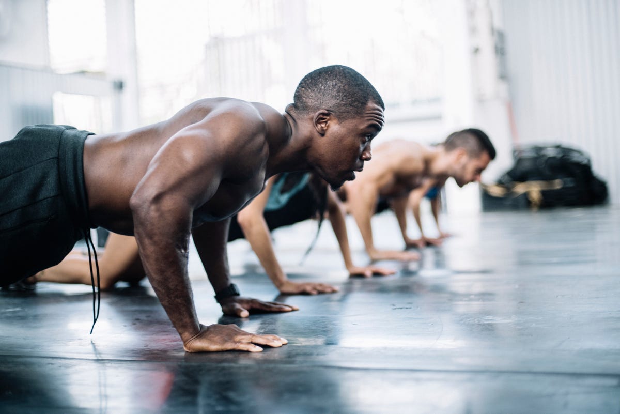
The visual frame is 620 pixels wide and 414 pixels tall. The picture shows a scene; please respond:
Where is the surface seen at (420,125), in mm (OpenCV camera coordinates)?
(1471, -1088, 8523)

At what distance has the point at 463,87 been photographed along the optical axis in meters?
7.87

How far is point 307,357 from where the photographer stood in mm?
1314

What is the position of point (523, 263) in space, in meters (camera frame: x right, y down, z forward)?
(0.96, 0.25, 2.86)

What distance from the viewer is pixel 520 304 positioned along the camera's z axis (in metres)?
1.84

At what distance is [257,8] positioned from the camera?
342 inches

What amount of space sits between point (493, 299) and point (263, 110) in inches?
37.4

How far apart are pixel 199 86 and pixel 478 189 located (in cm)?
395

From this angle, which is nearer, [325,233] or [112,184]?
[112,184]

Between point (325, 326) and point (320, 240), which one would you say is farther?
point (320, 240)

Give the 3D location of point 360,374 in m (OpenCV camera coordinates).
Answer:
(0.09, 0.31, 1.17)

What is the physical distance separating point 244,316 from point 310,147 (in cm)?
55

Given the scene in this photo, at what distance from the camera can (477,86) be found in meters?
8.18

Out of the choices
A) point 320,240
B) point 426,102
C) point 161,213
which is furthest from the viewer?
point 426,102

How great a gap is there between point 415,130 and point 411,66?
85 cm

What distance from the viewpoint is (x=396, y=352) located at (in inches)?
52.3

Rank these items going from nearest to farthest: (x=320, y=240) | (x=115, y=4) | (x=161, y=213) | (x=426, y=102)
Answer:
(x=161, y=213) → (x=320, y=240) → (x=115, y=4) → (x=426, y=102)

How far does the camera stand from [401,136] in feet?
28.1

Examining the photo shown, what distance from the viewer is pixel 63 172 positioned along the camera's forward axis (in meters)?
1.48

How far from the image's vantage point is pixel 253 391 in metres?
1.10

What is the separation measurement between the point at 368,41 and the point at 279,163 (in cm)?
728

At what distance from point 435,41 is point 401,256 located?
5683 mm
